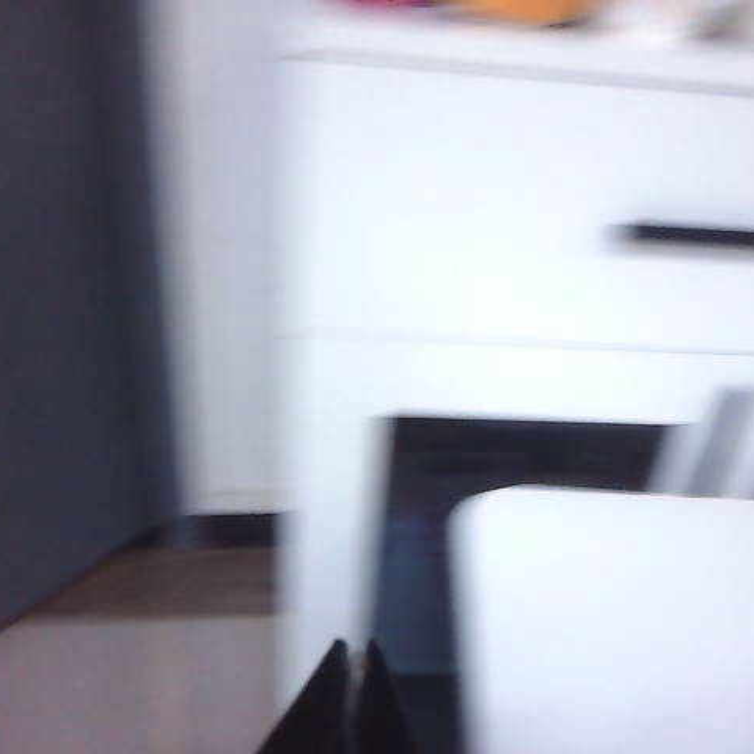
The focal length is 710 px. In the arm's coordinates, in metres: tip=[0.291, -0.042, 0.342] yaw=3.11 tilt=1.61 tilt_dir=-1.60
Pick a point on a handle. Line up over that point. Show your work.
Handle: at (636, 231)
Spot straight below the gripper: below the image
Error right in the image ≈ 0.152 m
Error up in the image ≈ 0.415 m
Image right, in the arm's axes = (cos(yaw), sin(yaw)) = (cos(3.11), sin(3.11)) = (-1.000, 0.032)
Image up, in the arm's axes = (-sin(yaw), cos(yaw)) = (-0.032, -1.000)
Move = error right × image right + error up × image up = 0.152 × (-1.000, 0.032) + 0.415 × (-0.032, -1.000) = (-0.165, -0.410) m
Goal = tip + move = (0.291, -0.042) + (-0.165, -0.410) = (0.126, -0.452) m
Distance to move = √((-0.165)² + (-0.410)²) = 0.442 m
Lined up to begin with (within 0.02 m)? 0.442 ≥ 0.02, so no
